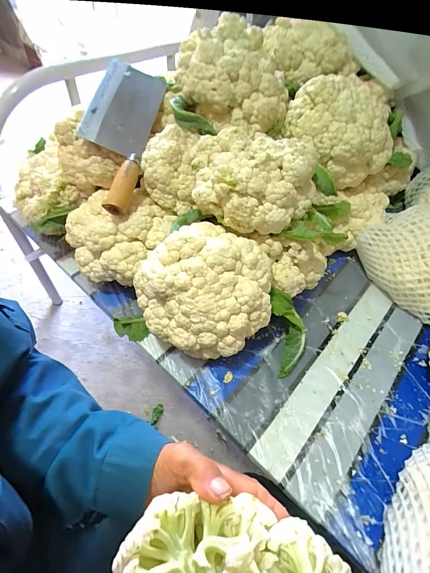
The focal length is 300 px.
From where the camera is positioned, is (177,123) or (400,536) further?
(177,123)

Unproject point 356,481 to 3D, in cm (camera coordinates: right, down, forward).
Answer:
(17.3, 23.9, 37.3)

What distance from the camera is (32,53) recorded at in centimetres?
142.2

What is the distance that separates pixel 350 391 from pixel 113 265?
0.391m

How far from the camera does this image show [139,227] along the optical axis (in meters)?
0.450

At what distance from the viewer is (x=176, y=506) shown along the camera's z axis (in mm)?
216

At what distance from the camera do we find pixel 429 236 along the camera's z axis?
479 millimetres

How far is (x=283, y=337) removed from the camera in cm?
49.0

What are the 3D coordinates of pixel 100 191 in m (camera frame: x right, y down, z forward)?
(-0.187, -0.157, 0.499)

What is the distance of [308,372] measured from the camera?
456 millimetres

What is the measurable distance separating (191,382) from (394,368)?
0.311 metres

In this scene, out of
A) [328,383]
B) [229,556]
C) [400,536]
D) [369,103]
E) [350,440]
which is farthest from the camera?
[369,103]

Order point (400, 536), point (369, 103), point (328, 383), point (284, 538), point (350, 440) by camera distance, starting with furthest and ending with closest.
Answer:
point (369, 103), point (328, 383), point (350, 440), point (400, 536), point (284, 538)

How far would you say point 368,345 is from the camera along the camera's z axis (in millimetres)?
490

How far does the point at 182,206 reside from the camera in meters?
0.490

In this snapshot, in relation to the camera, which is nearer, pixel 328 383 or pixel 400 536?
pixel 400 536

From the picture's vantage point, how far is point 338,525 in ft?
1.129

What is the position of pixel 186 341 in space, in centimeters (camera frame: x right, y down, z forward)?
(-3.7, 7.1, 39.2)

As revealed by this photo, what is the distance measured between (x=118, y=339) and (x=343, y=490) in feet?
2.344

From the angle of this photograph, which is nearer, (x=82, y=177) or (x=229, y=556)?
(x=229, y=556)

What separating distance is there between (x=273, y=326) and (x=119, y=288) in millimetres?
266

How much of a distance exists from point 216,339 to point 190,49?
444 mm

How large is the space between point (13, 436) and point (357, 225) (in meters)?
0.584
